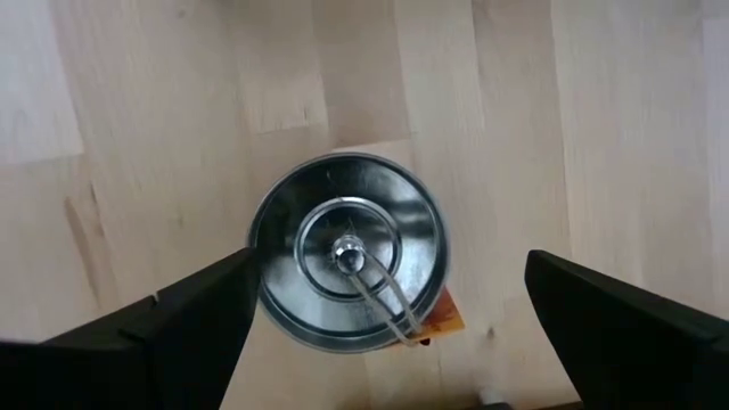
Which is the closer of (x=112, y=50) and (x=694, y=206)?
(x=112, y=50)

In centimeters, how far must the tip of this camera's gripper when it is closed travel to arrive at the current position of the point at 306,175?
4.8

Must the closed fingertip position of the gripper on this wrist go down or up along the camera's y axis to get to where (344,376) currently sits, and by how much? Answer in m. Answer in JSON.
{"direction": "down", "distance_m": 0.091}

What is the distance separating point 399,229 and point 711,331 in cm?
8.9

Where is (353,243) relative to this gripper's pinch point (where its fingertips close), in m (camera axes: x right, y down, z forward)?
(-0.014, -0.005, 0.026)

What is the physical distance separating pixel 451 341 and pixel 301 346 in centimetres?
9.6

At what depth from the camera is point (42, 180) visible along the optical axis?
20.9cm

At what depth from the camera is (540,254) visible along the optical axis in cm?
10.2

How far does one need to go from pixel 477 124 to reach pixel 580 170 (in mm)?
72

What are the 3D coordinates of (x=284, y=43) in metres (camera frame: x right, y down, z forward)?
(-0.045, -0.092, 0.209)

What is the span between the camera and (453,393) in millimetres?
242

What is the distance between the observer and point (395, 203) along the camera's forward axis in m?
0.136

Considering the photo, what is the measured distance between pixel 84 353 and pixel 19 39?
0.799 ft

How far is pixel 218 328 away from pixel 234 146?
15.4 cm

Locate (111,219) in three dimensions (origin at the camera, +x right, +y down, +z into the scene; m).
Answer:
(-0.148, 0.008, 0.214)

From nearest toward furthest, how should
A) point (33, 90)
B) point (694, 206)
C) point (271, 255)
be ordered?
1. point (271, 255)
2. point (33, 90)
3. point (694, 206)

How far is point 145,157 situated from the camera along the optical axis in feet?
0.694

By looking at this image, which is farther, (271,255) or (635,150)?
(635,150)

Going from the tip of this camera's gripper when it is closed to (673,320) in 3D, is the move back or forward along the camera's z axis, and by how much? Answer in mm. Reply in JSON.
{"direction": "back", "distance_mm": 44}

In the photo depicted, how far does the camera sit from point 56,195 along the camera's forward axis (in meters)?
0.211

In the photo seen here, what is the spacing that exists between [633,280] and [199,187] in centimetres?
28.1

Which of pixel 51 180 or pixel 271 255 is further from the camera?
pixel 51 180

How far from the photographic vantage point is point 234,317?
3.43 inches

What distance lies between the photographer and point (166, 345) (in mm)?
63

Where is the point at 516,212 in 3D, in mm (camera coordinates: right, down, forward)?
(95, 4, 230)

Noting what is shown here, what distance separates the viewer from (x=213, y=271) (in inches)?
3.35

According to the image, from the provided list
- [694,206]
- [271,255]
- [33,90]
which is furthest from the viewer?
[694,206]
